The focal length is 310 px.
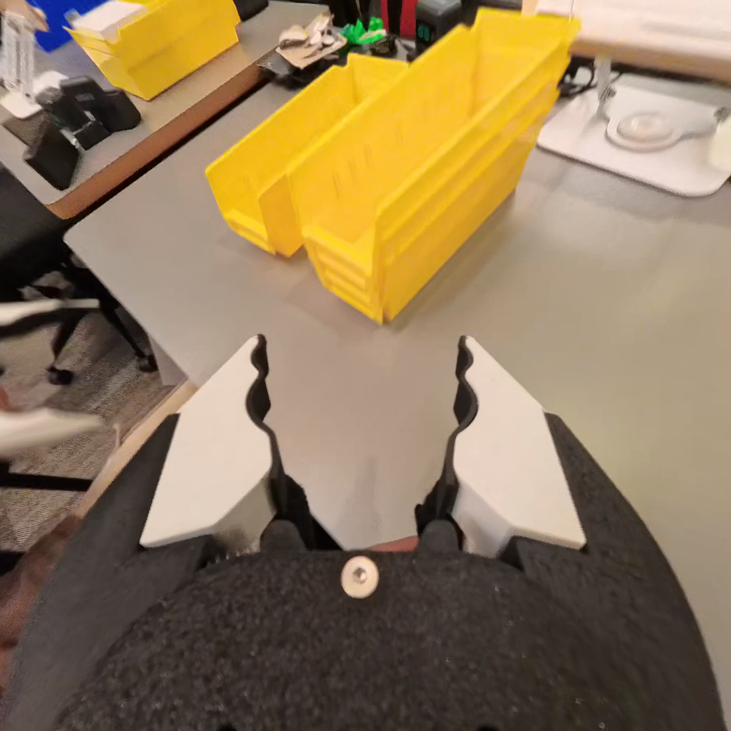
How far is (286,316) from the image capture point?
1.277 ft

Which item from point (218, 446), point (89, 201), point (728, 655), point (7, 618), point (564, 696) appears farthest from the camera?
point (89, 201)

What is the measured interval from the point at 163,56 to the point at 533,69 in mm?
782

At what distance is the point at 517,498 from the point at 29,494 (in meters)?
1.614

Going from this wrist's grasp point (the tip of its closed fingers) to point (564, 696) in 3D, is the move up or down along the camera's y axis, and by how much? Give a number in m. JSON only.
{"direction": "down", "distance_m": 0.057}

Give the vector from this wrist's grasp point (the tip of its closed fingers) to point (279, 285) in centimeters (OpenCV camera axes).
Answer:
(-11.5, -9.2, 26.1)

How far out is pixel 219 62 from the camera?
2.261 feet

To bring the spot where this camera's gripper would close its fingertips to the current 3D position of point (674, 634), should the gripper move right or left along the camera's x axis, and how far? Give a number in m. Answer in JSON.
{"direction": "right", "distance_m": 0.048}

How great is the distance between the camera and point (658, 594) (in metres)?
0.051

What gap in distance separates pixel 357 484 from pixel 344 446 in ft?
0.128

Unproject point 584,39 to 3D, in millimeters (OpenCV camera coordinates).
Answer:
(219, -327, 307)

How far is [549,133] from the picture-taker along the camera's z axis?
443 millimetres

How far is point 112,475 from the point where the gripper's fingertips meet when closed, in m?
0.405

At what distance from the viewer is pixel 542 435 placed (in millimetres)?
80

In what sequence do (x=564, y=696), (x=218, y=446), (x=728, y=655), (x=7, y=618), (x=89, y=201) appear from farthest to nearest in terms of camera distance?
(x=89, y=201), (x=7, y=618), (x=728, y=655), (x=218, y=446), (x=564, y=696)

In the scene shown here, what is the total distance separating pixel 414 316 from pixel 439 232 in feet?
0.305

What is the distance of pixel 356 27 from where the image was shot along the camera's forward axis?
2.025ft

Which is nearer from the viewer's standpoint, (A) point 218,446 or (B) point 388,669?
(B) point 388,669

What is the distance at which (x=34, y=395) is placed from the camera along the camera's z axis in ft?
4.101

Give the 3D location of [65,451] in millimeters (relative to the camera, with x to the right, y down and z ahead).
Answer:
(-1089, 313, 1114)

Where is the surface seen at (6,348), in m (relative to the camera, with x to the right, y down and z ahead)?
(-0.265, -0.012, 0.227)

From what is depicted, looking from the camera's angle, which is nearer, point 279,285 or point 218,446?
point 218,446

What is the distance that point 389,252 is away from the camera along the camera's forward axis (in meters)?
0.256

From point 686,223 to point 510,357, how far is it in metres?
0.262

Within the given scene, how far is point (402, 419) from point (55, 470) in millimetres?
1416

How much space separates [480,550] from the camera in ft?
0.226

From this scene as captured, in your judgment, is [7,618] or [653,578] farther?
[7,618]
